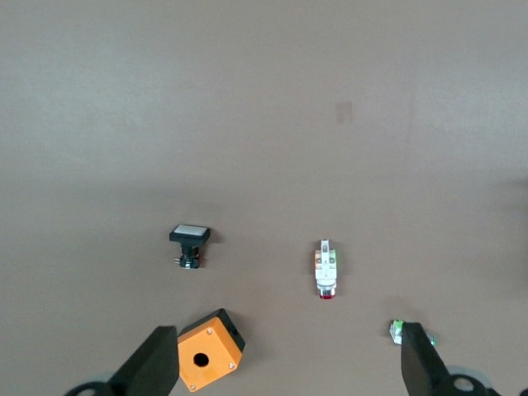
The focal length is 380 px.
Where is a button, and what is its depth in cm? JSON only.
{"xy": [327, 266], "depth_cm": 53.3}
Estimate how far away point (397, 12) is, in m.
0.518
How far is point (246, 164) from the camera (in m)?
0.546
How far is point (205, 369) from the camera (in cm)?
51.8
